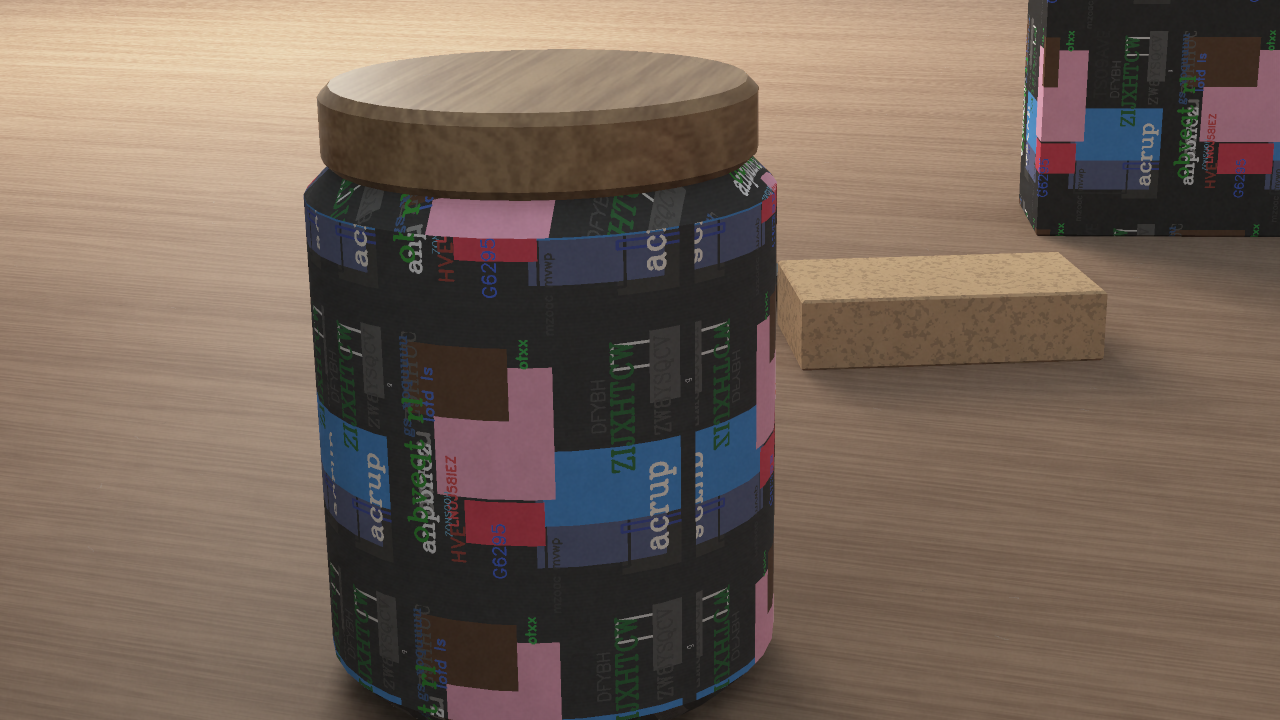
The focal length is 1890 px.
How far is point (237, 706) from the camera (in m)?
0.361
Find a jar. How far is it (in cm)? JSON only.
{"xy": [545, 381], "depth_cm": 32.0}
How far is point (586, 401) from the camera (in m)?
0.322
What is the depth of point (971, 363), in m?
0.564
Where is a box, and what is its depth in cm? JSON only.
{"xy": [939, 311], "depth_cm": 55.8}
